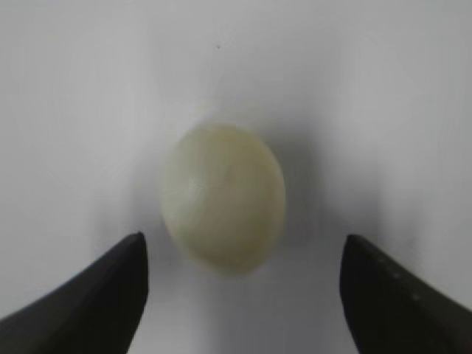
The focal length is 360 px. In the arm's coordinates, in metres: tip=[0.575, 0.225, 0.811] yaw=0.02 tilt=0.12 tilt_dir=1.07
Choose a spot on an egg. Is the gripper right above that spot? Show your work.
Egg: at (223, 209)
Spot straight below the gripper: (244, 264)
Offset right in the image ≈ -0.008 m
Offset up in the image ≈ 0.021 m
Image right, in the arm's axes = (cos(yaw), sin(yaw)) = (cos(0.02), sin(0.02)) = (1.000, 0.020)
Image up, in the arm's axes = (-sin(yaw), cos(yaw)) = (-0.020, 1.000)
Move = offset right × image right + offset up × image up = -0.008 × (1.000, 0.020) + 0.021 × (-0.020, 1.000) = (-0.008, 0.021) m
New position = tip + move = (0.575, 0.225) + (-0.008, 0.021) = (0.567, 0.246) m
Length of the move = √((-0.008)² + 0.021²) = 0.022 m
Lined up (within 0.02 m)? 0.022 ≥ 0.02, so no
